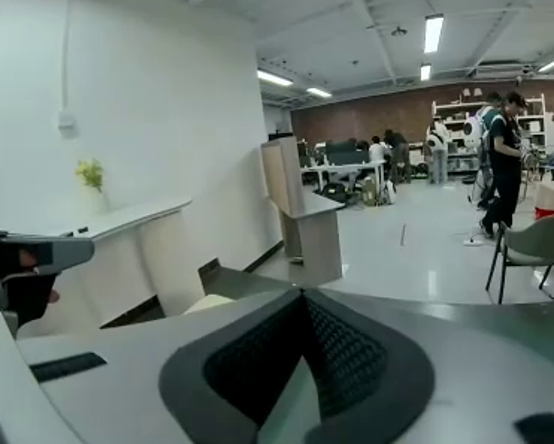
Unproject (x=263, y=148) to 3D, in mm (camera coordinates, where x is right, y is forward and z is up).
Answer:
(-145, 2170, 720)

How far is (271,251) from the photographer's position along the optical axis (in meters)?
2.65

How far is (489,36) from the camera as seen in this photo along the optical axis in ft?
6.05

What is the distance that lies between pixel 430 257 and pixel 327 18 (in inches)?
115.27

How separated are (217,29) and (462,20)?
3175 millimetres

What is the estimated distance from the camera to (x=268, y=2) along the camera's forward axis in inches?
65.31

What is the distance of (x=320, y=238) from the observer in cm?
181.5

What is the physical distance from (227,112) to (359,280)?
6.297 feet

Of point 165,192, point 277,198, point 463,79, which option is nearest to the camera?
point 165,192

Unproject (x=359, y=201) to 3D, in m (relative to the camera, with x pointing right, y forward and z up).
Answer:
(1.470, 3.873, 0.349)

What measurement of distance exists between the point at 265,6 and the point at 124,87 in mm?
1714

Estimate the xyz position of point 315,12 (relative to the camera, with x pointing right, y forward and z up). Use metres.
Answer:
(0.372, 1.860, 2.345)

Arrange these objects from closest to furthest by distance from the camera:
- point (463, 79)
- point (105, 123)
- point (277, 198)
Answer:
point (105, 123) → point (277, 198) → point (463, 79)

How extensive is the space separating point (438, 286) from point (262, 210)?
1831 mm

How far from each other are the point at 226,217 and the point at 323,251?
90.9 cm

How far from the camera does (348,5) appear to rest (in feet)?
5.53

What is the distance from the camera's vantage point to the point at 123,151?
1269 mm

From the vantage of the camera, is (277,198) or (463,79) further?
(463,79)

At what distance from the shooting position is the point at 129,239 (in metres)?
1.38

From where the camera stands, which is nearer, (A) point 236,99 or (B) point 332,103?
(A) point 236,99

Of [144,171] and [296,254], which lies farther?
[296,254]

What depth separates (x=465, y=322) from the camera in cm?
84.2

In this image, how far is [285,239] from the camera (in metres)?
2.51
